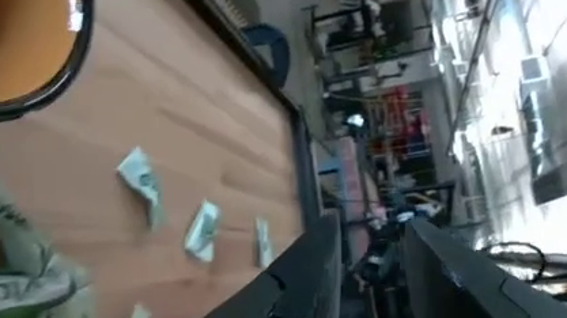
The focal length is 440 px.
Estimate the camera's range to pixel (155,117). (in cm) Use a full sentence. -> The range from the camera to pixel (155,117) is 37.5 cm.
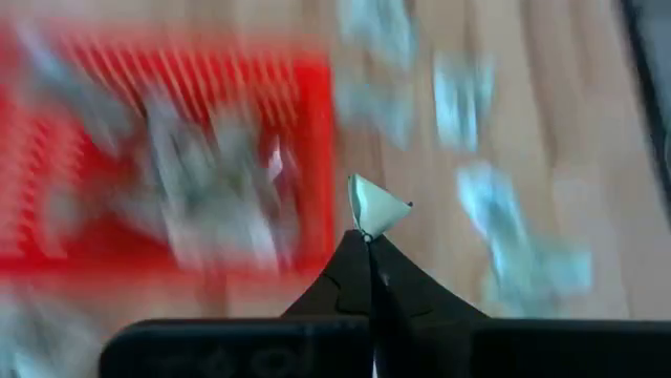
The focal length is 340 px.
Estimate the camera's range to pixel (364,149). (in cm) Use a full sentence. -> The range from the camera to pixel (364,149) is 22.2 cm.
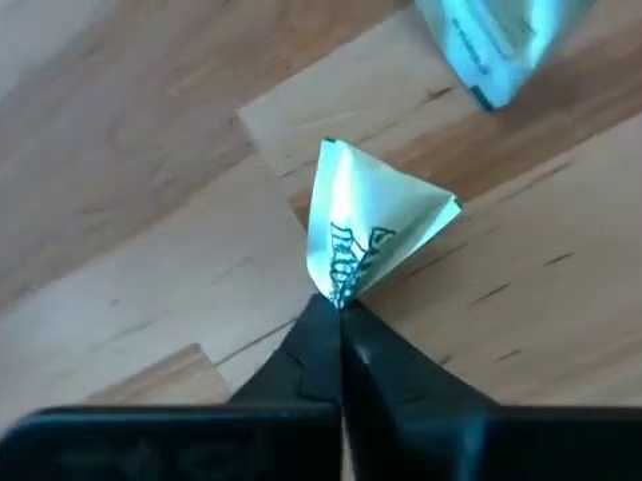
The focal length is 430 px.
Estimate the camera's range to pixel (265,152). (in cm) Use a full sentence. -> The range from the camera to pixel (265,152) is 9.5 cm.
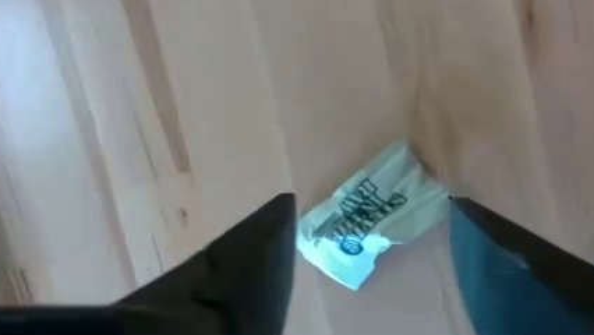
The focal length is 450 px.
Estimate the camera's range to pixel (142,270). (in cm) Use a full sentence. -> The range from the camera to pixel (142,270) is 21.1 cm.
